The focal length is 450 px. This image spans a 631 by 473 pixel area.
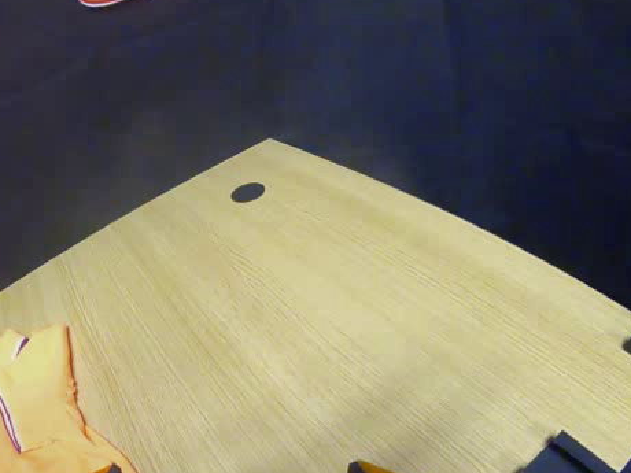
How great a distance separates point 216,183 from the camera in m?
0.693

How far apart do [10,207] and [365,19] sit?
62.8cm

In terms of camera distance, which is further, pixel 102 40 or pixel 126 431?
pixel 102 40

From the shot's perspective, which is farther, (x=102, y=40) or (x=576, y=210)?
(x=576, y=210)

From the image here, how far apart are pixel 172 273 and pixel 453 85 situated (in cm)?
51.4

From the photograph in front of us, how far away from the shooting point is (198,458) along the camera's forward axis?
30.5 cm

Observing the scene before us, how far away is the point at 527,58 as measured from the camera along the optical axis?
51.3cm

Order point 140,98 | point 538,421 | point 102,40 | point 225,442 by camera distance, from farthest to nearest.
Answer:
point 140,98
point 102,40
point 225,442
point 538,421

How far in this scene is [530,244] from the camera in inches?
28.89

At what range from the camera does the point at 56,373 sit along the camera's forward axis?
393mm

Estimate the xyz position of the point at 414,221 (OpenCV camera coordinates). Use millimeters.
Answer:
(116, -21, 502)

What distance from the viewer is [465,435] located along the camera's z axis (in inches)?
11.23

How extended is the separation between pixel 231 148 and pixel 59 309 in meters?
0.413

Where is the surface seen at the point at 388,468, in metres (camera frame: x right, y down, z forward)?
(0.062, 0.185, 0.276)

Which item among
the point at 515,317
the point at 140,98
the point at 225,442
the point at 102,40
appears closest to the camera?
the point at 225,442

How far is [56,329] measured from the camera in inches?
17.97

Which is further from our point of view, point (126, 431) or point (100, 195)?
point (100, 195)

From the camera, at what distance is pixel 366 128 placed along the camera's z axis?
2.443ft

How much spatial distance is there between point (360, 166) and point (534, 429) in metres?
0.617

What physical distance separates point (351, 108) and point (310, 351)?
508 millimetres

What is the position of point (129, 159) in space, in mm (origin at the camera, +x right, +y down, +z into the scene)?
(-279, -141, 629)

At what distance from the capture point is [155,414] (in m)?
0.347

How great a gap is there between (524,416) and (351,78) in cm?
60.6
